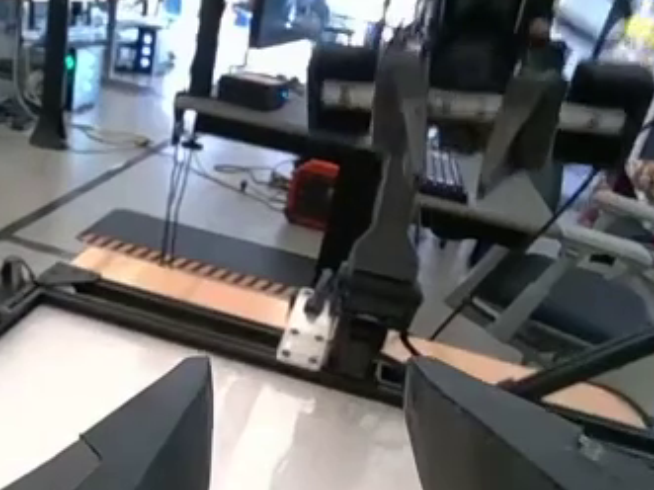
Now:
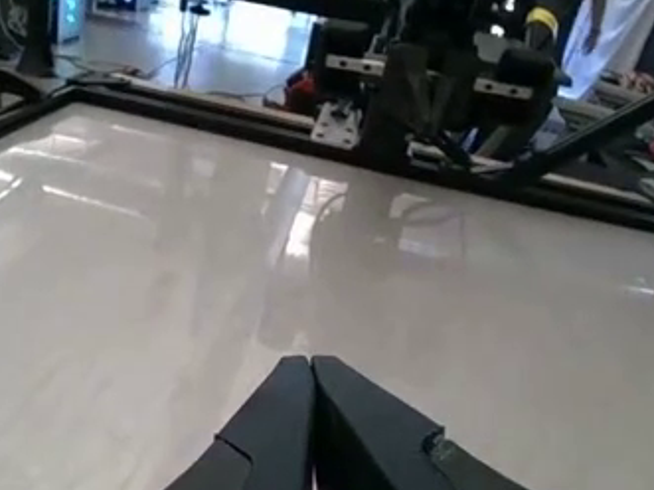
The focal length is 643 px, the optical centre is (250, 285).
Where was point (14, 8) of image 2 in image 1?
[32, 76]
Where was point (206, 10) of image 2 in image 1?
[198, 144]
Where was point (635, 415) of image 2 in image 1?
out of view
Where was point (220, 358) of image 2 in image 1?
out of view
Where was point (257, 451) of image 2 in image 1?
on the gripper
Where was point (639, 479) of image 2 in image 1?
out of view
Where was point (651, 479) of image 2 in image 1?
out of view
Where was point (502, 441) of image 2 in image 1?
out of view
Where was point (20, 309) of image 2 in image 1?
out of view
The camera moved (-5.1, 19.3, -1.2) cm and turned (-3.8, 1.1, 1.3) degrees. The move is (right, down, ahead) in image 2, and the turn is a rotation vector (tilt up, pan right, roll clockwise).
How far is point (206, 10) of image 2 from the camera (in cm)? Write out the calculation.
Same point in image 1: (198, 144)
Lens distortion: small
With the camera's turn undone = (198, 144) rotated by (3.8, -1.1, -1.3) degrees = (181, 100)
Parallax in y = 100 - 10 = 90 px
Pixels from centre = 100 - 285 = -185 px
Depth = (focal length * move down - pixels from centre * move ahead) / parallax = (643 * 19.3 - (-185) * (-1.2)) / 90 = (12409.9 - 222) / 90 = 12187.9 / 90 = 135.4 cm
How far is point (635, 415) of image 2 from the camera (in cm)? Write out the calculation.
Same point in image 1: out of view, so can't triangulate
Depth ~ 38.1 cm
